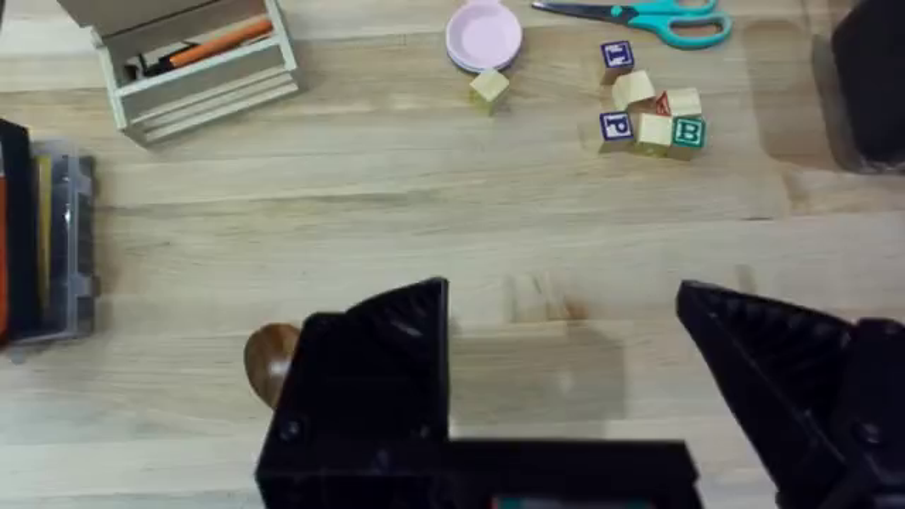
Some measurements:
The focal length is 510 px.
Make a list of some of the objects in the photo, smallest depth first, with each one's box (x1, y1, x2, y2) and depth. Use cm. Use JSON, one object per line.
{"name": "black container", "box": [831, 0, 905, 168], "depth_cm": 46.0}
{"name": "brown wooden spoon", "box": [245, 324, 300, 409], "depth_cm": 47.2}
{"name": "clear plastic case", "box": [10, 140, 99, 345], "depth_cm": 48.3}
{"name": "wooden letter block", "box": [667, 117, 707, 161], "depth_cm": 49.5}
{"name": "wooden letter block", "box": [634, 113, 673, 157], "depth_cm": 49.8}
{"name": "wooden letter block", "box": [581, 112, 635, 153], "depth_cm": 49.9}
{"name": "wooden letter block", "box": [656, 88, 703, 119], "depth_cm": 50.4}
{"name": "wooden letter block", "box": [612, 71, 656, 112], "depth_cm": 50.9}
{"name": "wooden letter block", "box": [469, 69, 509, 115], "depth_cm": 51.5}
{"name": "wooden letter block", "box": [598, 41, 635, 85], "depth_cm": 51.6}
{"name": "wooden box", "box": [58, 0, 300, 146], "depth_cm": 54.4}
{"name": "orange marker", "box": [170, 18, 273, 68], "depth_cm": 55.5}
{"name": "pink round dish", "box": [445, 0, 522, 72], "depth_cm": 55.6}

